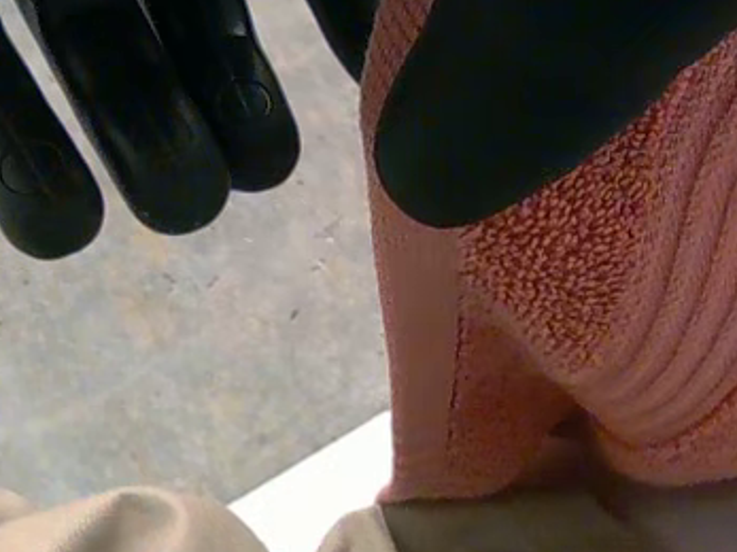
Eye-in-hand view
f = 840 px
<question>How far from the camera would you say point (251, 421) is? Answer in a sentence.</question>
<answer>The distance from the camera to point (251, 421) is 63 centimetres.</answer>
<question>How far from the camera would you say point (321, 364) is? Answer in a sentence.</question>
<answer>The distance from the camera to point (321, 364) is 64 centimetres.</answer>
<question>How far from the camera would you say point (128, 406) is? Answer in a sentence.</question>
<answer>The distance from the camera to point (128, 406) is 60 centimetres.</answer>
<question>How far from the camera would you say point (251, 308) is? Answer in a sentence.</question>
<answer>The distance from the camera to point (251, 308) is 62 centimetres.</answer>
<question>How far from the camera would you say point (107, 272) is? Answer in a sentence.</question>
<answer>The distance from the camera to point (107, 272) is 60 centimetres.</answer>
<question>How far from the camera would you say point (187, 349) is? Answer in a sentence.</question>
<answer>The distance from the camera to point (187, 349) is 61 centimetres.</answer>
